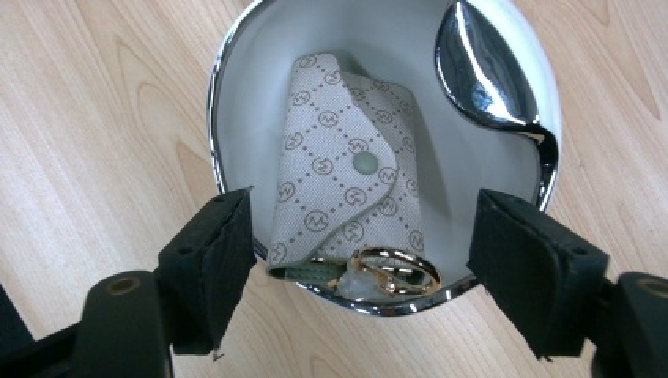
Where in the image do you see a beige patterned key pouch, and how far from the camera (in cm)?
[342, 181], 13.4 cm

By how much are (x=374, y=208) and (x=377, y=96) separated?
64 mm

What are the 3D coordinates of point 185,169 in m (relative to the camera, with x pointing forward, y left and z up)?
(0.207, 0.090, 0.012)

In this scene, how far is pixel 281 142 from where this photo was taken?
0.164 m

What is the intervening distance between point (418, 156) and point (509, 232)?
9.3cm

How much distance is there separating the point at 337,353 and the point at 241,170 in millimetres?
132

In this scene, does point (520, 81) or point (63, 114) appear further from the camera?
point (63, 114)

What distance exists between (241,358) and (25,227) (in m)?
0.149

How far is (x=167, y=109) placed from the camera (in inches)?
8.14

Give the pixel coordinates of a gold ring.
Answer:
[386,273]

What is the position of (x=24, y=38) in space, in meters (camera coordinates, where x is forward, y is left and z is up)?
(0.203, 0.184, 0.089)

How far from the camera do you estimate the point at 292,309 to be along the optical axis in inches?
8.23

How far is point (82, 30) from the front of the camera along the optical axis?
0.668 ft

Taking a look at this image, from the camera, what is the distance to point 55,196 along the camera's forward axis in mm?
202

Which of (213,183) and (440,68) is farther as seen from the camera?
(213,183)

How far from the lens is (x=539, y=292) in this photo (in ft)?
0.229

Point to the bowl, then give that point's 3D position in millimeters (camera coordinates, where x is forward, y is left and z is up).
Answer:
(229, 87), at (135, 41, 40)

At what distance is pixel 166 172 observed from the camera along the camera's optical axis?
0.206m

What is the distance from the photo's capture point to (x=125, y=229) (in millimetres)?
204

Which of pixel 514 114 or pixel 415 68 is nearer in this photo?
pixel 514 114
